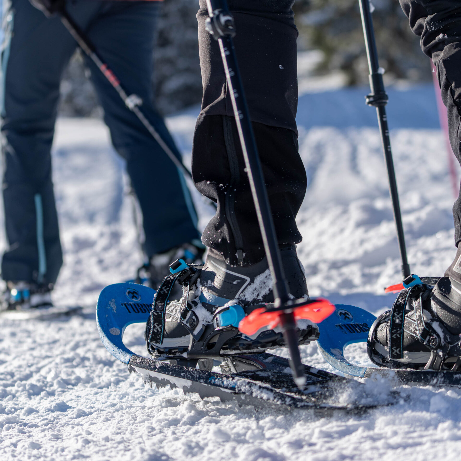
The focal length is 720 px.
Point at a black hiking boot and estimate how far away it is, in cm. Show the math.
Pixel: (221, 309)
Edge pixels: (145, 331), (306, 286)
Size in the image = sqrt((306 - 145)**2 + (331 - 286)**2) = 167 px
True size ~ 27.6 cm
Distance = focal length * true size / size in the image = 720 * 27.6 / 167 = 119.0 cm
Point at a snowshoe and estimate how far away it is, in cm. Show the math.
Pixel: (230, 369)
Edge pixels: (96, 318), (389, 403)
Size in the image = sqrt((389 - 96)**2 + (403 - 318)**2) = 305 px
True size ~ 50.0 cm
Distance = focal length * true size / size in the image = 720 * 50.0 / 305 = 118.0 cm
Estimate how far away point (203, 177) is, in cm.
120.7
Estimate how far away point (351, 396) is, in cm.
107.7
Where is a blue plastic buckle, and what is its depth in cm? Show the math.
Pixel: (231, 316)
Edge pixels: (219, 323), (243, 309)
Size in the image = sqrt((243 - 219)**2 + (323 - 309)**2) = 28 px
True size ~ 4.4 cm
Distance = focal length * true size / size in the image = 720 * 4.4 / 28 = 113.1 cm
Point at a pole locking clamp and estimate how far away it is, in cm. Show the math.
Pixel: (220, 25)
Edge pixels: (206, 20), (234, 29)
Size in the image = sqrt((234 - 206)**2 + (29 - 20)**2) = 29 px
True size ~ 4.5 cm
Distance = focal length * true size / size in the image = 720 * 4.5 / 29 = 111.7 cm
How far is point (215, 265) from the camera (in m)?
1.21
